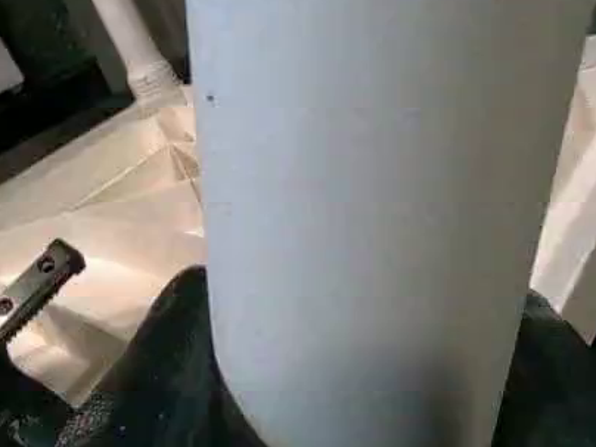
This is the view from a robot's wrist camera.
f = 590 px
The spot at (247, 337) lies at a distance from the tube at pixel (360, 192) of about 0.021 meters.
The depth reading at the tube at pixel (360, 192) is 0.051 meters.
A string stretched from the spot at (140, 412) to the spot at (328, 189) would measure 0.031 meters.
